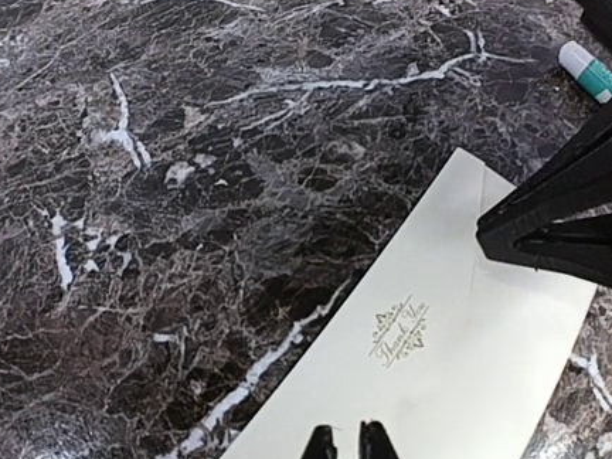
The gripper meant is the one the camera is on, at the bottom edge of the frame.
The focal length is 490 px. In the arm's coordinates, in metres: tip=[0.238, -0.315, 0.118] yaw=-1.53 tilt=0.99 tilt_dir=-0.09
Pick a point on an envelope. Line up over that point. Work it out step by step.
Envelope: at (445, 349)
Going straight down, the gripper lands at: (300, 449)
Offset right in the image ~ 0.065 m
Offset up in the image ~ 0.043 m
Image right, in the arm's axes = (cos(yaw), sin(yaw)) = (cos(-1.53), sin(-1.53)) = (0.041, -0.999)
Image up, in the arm's axes = (-sin(yaw), cos(yaw)) = (0.999, 0.041)
Move = offset right * image right + offset up * image up = 0.065 * (0.041, -0.999) + 0.043 * (0.999, 0.041) = (0.046, -0.063) m
Target = tip + move = (0.238, -0.315) + (0.046, -0.063) = (0.284, -0.378) m
Distance to move = sqrt(0.046**2 + (-0.063)**2) = 0.078 m
Lined up to begin with (within 0.02 m)? 0.078 >= 0.02, so no
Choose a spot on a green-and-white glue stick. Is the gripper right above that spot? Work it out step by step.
Green-and-white glue stick: at (574, 58)
Going straight down, the gripper lands at: (300, 449)
Offset right in the image ~ 0.187 m
Offset up in the image ~ 0.239 m
Image right, in the arm's axes = (cos(yaw), sin(yaw)) = (cos(-1.53), sin(-1.53)) = (0.041, -0.999)
Image up, in the arm's axes = (-sin(yaw), cos(yaw)) = (0.999, 0.041)
Move = offset right * image right + offset up * image up = 0.187 * (0.041, -0.999) + 0.239 * (0.999, 0.041) = (0.246, -0.177) m
Target = tip + move = (0.238, -0.315) + (0.246, -0.177) = (0.484, -0.492) m
Distance to move = sqrt(0.246**2 + (-0.177)**2) = 0.303 m
Lined up (within 0.02 m)? 0.303 >= 0.02, so no
